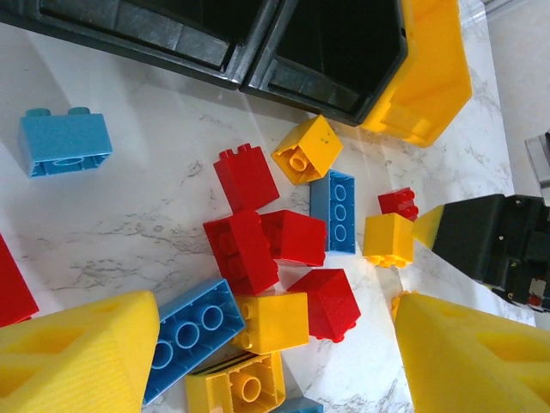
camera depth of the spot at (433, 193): 41.4 cm
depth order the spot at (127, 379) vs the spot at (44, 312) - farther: the spot at (44, 312)
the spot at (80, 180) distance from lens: 17.2 cm
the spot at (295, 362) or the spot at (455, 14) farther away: the spot at (455, 14)
